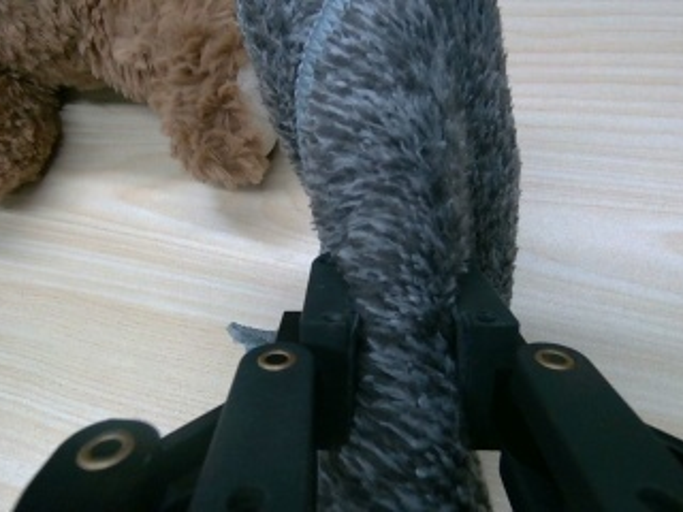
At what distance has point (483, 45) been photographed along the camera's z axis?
0.285 feet

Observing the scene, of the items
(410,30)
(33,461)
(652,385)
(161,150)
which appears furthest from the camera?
(161,150)

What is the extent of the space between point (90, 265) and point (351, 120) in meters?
0.19

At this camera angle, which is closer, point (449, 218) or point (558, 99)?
point (449, 218)

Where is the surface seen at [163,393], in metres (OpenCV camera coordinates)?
(-0.073, 0.056, 0.190)

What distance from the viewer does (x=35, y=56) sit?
0.795ft

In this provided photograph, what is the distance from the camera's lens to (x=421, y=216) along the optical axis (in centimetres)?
8.1

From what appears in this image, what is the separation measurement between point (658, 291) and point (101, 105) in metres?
0.29

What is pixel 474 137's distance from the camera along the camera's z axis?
92mm

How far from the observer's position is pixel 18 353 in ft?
0.69

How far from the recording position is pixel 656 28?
0.21 m

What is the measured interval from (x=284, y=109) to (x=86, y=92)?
0.23 meters

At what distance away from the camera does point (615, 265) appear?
173 millimetres

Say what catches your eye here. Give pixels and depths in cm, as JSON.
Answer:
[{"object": "grey fuzzy cloth", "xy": [406, 182], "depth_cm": 8.0}]

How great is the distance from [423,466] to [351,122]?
0.192 ft

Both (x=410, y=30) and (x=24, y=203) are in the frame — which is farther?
(x=24, y=203)

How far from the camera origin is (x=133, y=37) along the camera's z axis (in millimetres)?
220

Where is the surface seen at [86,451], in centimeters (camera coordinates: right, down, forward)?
(-3.2, 2.4, 5.8)
